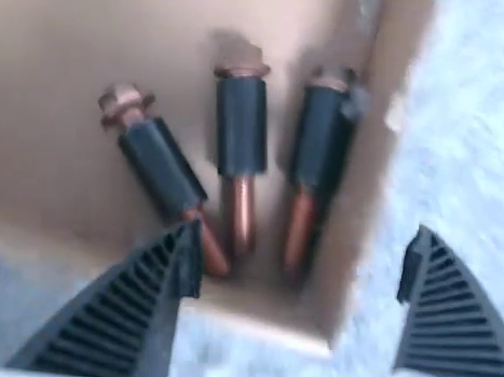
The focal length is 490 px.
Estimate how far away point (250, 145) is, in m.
0.167
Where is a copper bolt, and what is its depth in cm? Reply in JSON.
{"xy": [304, 205], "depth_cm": 17.1}
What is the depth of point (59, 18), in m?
0.184
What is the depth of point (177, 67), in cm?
18.5
